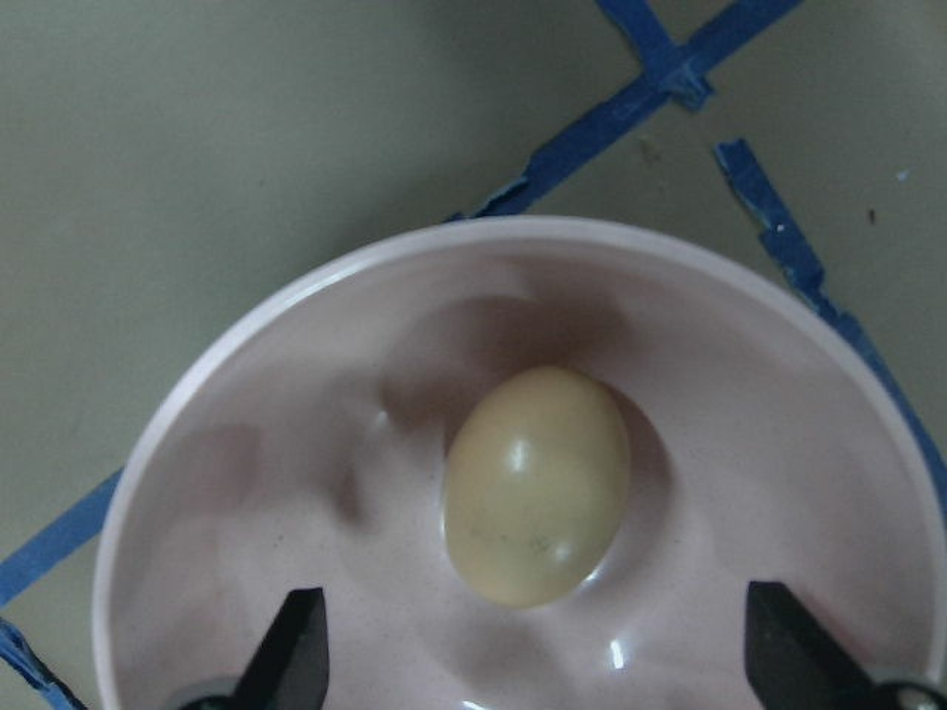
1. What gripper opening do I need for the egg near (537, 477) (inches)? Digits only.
1.6
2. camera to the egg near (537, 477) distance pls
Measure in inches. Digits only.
5.8
